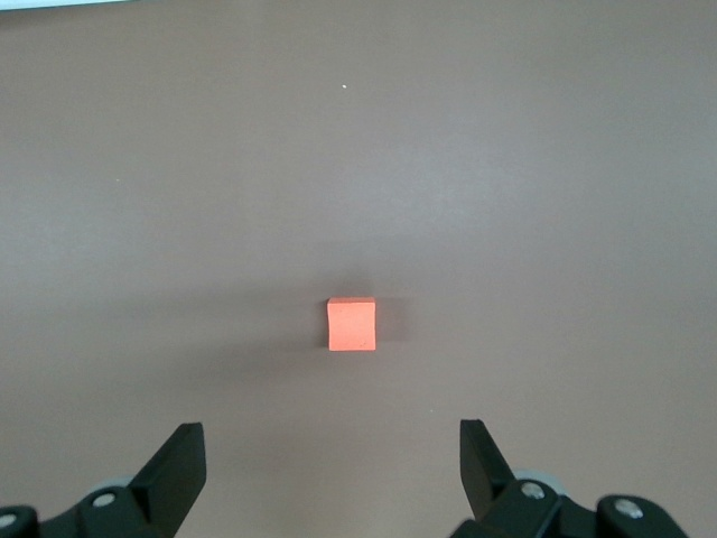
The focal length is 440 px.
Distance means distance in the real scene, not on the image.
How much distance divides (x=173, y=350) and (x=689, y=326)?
0.742 meters

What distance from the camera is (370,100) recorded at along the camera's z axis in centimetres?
59.0

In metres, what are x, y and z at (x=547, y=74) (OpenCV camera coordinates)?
(0.252, -0.266, 0.583)

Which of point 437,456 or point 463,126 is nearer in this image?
point 463,126

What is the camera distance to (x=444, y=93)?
0.588 m

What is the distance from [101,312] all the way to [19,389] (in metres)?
0.173

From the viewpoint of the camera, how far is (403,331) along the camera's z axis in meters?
0.620

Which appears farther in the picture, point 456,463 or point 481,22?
point 456,463

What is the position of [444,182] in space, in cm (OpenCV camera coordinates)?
(11.4, -12.2, 59.9)

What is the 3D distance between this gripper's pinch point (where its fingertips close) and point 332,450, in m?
0.516

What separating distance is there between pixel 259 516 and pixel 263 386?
203mm

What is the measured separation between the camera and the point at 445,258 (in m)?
0.609

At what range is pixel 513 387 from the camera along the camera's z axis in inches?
24.54

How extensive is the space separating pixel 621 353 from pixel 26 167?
0.885 meters

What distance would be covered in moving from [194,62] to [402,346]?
0.489 metres

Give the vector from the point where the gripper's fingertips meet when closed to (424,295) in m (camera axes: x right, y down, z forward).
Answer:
(0.099, -0.025, 0.451)

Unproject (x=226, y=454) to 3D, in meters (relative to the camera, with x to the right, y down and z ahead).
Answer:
(-0.199, 0.272, 0.639)

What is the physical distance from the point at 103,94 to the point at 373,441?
62.1 centimetres

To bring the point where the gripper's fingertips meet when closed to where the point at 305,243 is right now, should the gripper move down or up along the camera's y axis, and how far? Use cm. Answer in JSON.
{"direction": "up", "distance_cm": 9.8}

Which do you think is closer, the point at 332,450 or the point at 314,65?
the point at 314,65

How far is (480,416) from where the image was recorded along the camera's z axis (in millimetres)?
628

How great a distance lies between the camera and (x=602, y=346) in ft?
2.022

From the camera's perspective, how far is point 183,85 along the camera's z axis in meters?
0.592

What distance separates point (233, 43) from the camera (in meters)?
0.586

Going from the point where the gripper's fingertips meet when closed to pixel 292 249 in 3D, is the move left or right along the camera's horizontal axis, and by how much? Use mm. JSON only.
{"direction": "left", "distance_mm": 85}
